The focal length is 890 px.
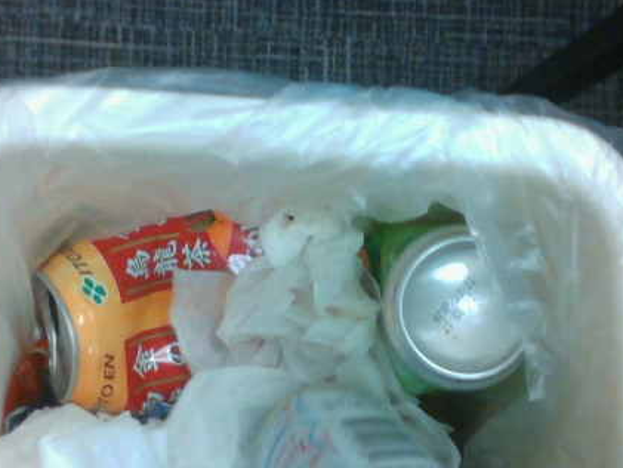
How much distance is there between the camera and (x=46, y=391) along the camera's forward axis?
385 mm

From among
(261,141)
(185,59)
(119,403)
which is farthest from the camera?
(185,59)

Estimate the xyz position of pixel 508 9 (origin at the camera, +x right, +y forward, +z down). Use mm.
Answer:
(146, 682, -166)

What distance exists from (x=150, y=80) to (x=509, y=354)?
0.494 feet

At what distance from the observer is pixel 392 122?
0.881ft

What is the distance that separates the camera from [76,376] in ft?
1.154

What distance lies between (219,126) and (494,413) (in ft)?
0.545

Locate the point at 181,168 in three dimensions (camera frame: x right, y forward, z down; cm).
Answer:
(-4.2, 28.8, -2.1)

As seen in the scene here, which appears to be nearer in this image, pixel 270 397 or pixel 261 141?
pixel 261 141

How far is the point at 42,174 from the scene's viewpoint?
0.908ft

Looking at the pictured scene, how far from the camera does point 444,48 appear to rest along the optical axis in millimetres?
675

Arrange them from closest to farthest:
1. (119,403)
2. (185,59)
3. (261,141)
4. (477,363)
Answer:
(261,141)
(477,363)
(119,403)
(185,59)

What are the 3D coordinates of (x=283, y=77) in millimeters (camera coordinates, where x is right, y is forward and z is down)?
(-21, 659, -114)

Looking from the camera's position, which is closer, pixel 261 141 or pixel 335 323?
pixel 261 141

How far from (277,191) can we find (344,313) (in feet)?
0.223

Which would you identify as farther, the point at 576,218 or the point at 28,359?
the point at 28,359

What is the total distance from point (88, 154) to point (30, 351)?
0.145 metres

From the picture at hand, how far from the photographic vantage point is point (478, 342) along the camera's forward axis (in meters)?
0.309

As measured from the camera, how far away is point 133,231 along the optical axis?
0.361 meters

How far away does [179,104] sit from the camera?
0.873ft

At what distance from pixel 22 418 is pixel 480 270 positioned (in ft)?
0.675

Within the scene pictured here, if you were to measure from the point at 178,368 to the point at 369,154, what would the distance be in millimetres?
136

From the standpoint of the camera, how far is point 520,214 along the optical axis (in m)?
0.286
